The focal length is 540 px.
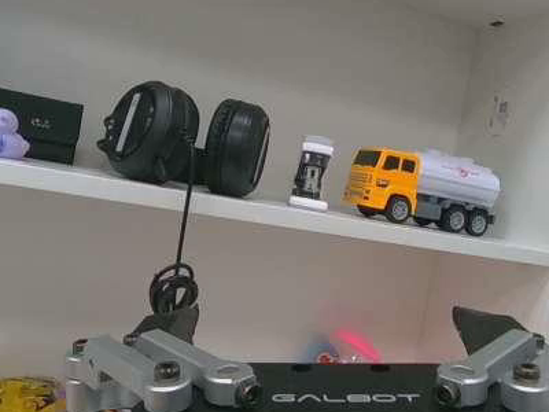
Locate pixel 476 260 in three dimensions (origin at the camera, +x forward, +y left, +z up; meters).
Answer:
(0.783, -0.300, -0.080)

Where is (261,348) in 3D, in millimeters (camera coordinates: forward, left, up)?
(797, 18, -209)

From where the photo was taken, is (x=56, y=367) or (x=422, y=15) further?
(x=422, y=15)

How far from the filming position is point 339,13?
0.78 meters

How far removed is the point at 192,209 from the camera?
499 millimetres

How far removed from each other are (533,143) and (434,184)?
174 millimetres

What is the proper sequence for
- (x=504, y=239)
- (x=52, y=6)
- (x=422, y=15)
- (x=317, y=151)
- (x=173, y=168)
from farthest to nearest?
(x=422, y=15) > (x=504, y=239) > (x=52, y=6) > (x=317, y=151) > (x=173, y=168)

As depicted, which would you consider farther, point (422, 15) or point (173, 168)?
point (422, 15)

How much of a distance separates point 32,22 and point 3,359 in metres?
0.42

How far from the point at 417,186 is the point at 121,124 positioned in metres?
0.35

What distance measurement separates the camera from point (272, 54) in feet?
2.47

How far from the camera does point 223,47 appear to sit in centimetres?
73.1

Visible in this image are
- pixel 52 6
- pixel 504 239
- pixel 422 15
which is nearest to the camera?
pixel 52 6

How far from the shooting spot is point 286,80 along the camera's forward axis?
2.512 feet

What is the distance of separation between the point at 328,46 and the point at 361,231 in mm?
343

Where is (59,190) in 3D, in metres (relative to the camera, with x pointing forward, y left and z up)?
(0.459, 0.180, 0.013)

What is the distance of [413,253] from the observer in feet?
2.83

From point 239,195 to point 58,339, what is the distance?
337mm

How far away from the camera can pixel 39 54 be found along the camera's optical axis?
26.04 inches

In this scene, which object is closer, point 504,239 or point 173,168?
point 173,168

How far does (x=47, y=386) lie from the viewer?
63.4 cm

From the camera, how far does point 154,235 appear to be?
2.391 ft

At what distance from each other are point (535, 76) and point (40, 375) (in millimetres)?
772
